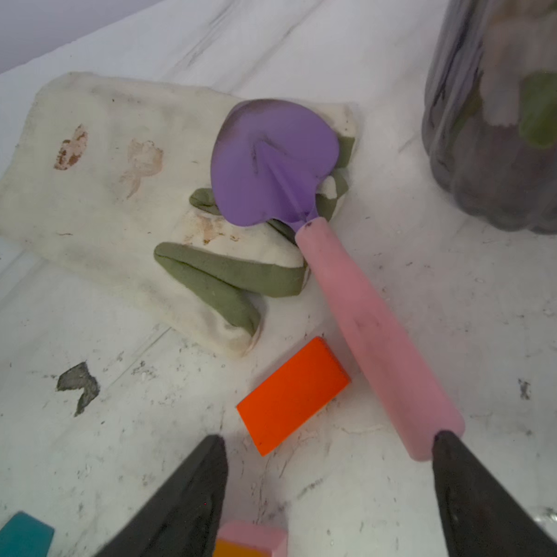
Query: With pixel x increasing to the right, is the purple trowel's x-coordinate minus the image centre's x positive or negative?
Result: Positive
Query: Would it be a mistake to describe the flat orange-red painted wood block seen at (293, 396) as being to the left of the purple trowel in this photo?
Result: No
